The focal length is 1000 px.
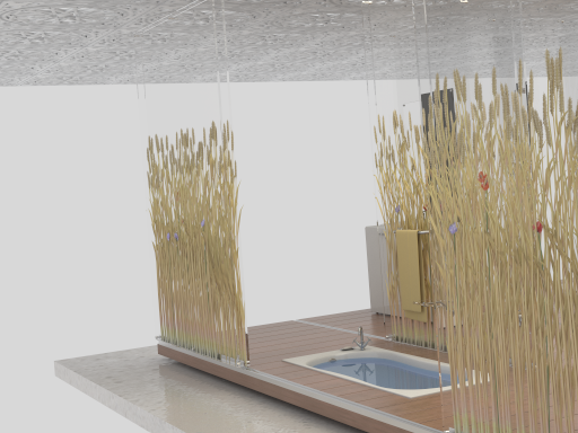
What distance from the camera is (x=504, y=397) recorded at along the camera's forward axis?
14.1 ft

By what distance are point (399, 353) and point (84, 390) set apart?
2.68 metres

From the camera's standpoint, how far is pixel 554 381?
13.1 ft

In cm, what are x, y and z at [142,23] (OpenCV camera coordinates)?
(-132, -176, 917)

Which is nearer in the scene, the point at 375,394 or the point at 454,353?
the point at 454,353

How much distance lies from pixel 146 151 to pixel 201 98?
1390 millimetres

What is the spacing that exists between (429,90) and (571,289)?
1.25 m

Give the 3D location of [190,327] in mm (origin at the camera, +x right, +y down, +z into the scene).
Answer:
(-754, 853, 7840)

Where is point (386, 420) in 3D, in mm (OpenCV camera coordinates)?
(514, 1068, 5274)

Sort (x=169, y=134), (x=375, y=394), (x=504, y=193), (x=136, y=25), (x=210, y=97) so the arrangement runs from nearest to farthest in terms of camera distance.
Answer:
(x=504, y=193) → (x=375, y=394) → (x=210, y=97) → (x=169, y=134) → (x=136, y=25)

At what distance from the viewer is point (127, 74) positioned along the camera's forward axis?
43.5ft

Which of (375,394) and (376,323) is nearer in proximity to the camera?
(375,394)

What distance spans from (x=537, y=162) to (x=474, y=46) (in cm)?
64

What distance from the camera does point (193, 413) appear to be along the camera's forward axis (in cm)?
652

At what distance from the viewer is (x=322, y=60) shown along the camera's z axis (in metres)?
13.0

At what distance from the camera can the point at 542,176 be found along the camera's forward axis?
395 centimetres

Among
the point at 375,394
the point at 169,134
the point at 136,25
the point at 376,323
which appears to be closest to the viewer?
the point at 375,394

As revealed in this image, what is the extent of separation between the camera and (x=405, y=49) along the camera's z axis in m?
7.04

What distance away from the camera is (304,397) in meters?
6.16

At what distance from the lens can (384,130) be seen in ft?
24.3

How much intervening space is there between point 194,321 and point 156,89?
1.89m

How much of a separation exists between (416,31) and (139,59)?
4.22 metres

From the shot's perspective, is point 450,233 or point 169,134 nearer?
point 450,233
